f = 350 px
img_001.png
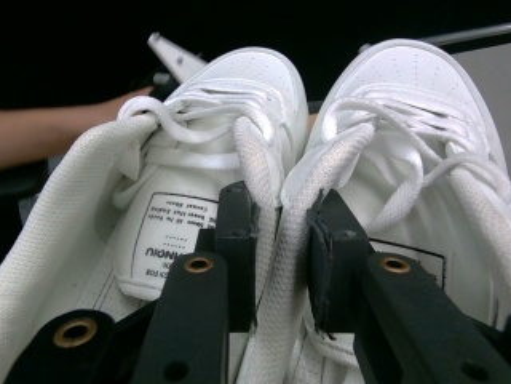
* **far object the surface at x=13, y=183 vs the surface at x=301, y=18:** the surface at x=301, y=18
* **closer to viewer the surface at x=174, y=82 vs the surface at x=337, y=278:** the surface at x=337, y=278
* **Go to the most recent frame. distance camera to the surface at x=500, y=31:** 37.1 centimeters
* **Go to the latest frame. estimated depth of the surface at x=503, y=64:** 35.2 centimeters
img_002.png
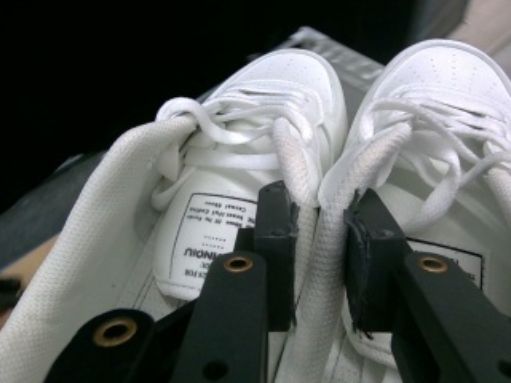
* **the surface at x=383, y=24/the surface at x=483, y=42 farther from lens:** the surface at x=483, y=42
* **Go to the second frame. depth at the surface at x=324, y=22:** 131.5 centimeters
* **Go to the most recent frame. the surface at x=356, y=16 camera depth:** 129.5 centimeters
